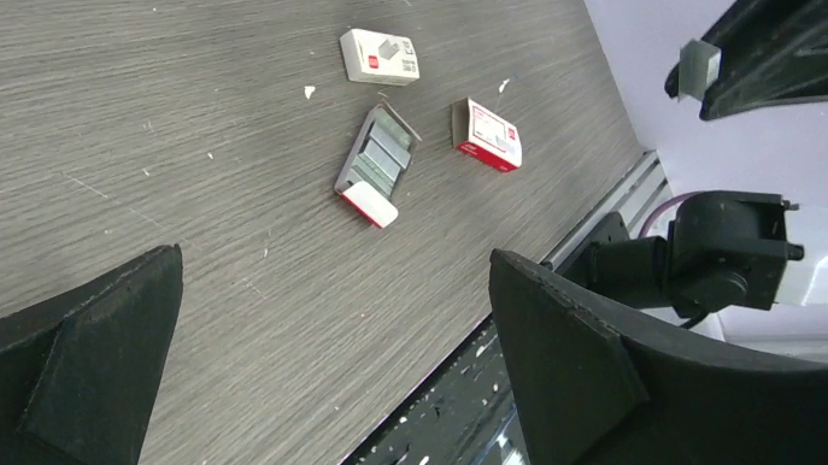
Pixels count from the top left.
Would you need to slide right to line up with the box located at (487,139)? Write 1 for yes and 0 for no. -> 1
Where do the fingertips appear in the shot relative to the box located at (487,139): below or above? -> below
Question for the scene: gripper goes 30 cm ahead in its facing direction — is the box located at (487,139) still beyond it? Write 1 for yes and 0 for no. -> 0
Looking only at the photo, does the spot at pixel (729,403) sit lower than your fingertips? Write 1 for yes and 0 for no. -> 1
